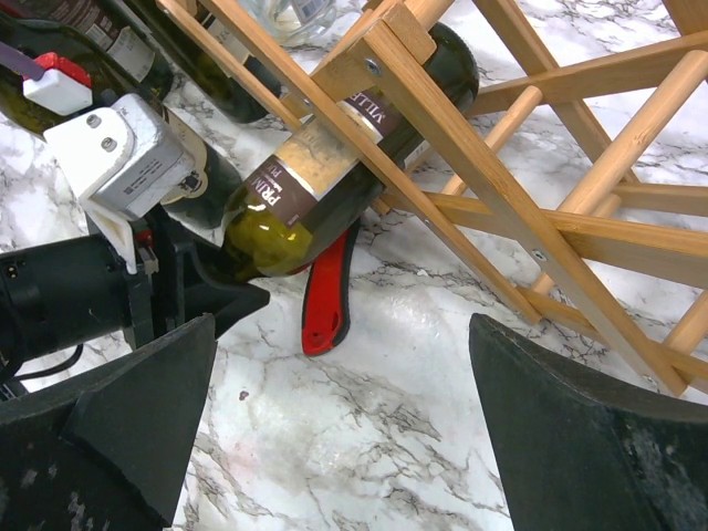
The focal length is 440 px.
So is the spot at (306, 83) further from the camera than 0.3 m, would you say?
no
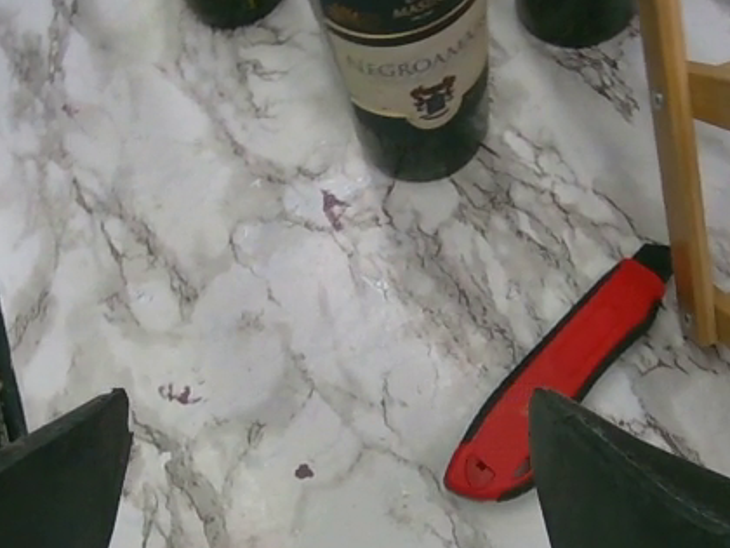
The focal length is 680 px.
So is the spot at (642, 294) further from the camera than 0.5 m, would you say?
no
